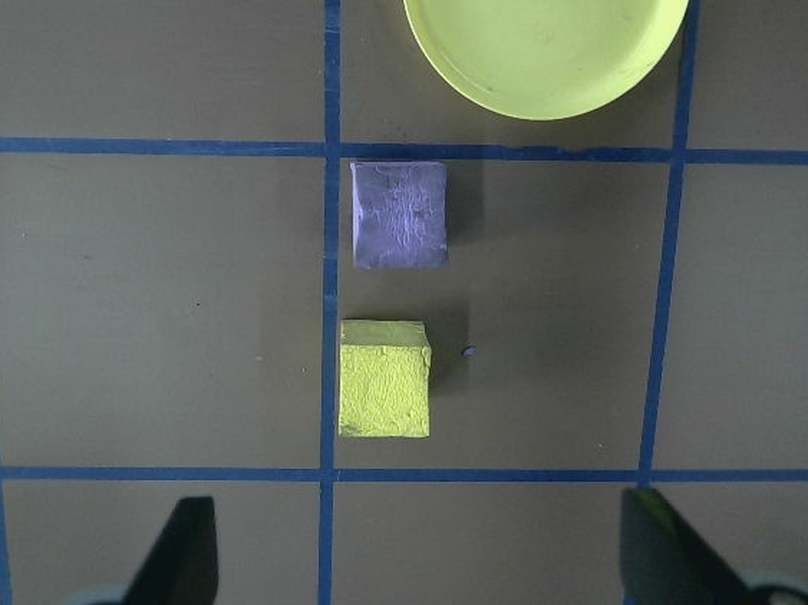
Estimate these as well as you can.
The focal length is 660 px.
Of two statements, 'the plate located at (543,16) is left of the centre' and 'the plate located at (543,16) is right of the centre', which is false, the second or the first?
The first.
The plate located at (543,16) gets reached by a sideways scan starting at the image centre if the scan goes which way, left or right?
Right.
